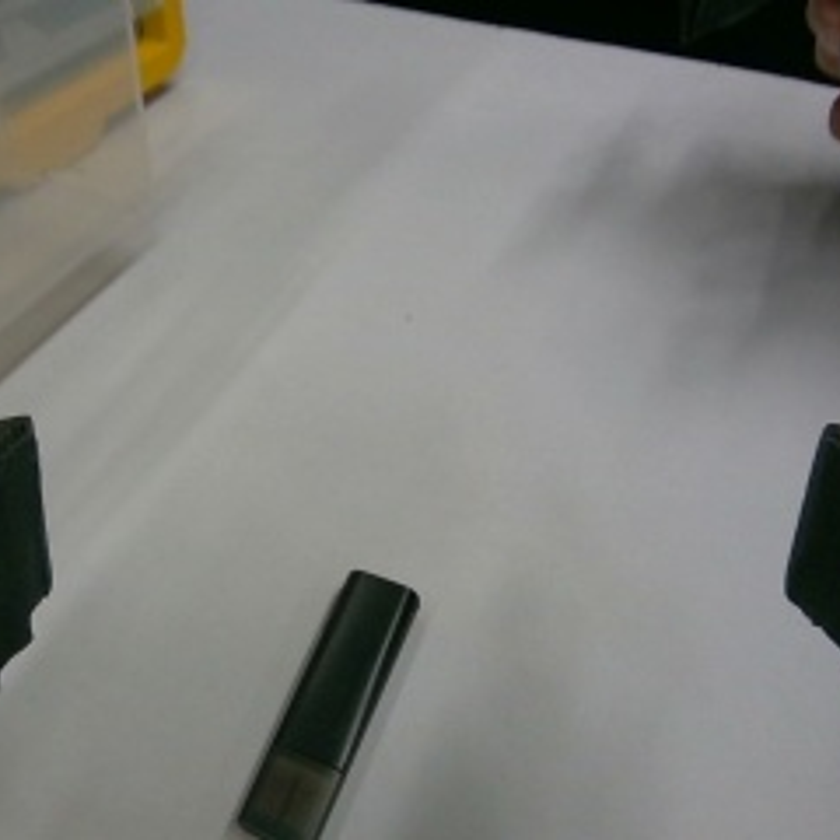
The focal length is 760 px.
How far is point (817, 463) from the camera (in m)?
0.085
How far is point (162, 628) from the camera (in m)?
0.178
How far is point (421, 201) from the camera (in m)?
0.315
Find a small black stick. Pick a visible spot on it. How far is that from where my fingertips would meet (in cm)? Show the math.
Where the fingertips would meet: pixel (415, 464), depth ~ 11.2 cm
Small black stick: pixel (334, 722), depth ~ 15.7 cm
Forward = object depth - fingertip depth = 15.7 - 11.2 = 4.5 cm
Right of the fingertips ~ -1.3 cm
Down from the fingertips ~ 5.6 cm
Distance = sqrt(forward**2 + right**2 + down**2) = sqrt(4.5**2 + (-1.3)**2 + 5.6**2) = 7.3 cm
